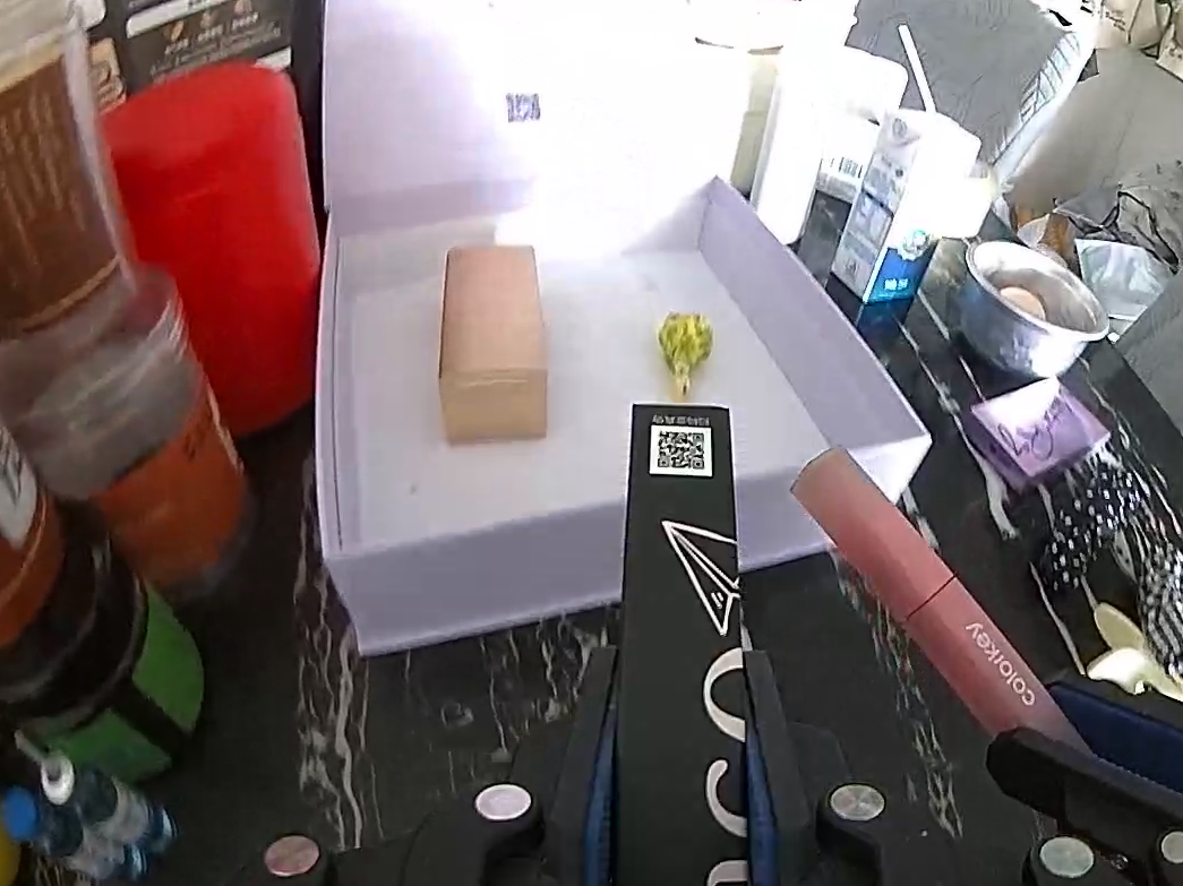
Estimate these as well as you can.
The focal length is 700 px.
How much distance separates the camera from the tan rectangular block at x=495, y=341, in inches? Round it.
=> 11 inches
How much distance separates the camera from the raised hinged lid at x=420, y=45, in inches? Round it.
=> 12 inches
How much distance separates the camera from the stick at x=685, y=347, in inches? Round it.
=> 13 inches
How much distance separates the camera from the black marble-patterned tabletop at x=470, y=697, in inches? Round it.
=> 9 inches
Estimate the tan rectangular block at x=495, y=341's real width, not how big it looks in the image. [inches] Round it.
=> 2 inches
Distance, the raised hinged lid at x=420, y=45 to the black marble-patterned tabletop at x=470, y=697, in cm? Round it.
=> 34 centimeters
